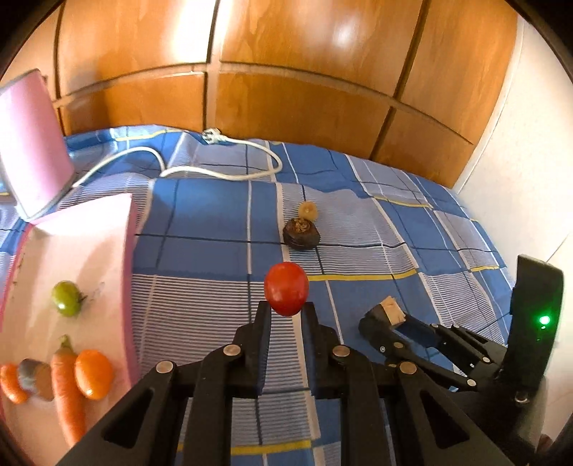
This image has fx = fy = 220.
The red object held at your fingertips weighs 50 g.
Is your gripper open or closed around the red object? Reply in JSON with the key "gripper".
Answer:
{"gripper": "closed"}
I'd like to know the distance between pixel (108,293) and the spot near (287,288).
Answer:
~17 centimeters.
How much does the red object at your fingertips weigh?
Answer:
The red object at my fingertips weighs 50 g.
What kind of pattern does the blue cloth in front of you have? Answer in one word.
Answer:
Plaid
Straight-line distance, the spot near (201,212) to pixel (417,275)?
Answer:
~28 centimeters.
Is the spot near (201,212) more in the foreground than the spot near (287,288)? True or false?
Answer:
False.
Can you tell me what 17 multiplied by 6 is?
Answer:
17 multiplied by 6 is 102.
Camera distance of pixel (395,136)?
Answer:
~43 centimeters.
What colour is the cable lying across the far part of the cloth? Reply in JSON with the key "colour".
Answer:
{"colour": "white"}
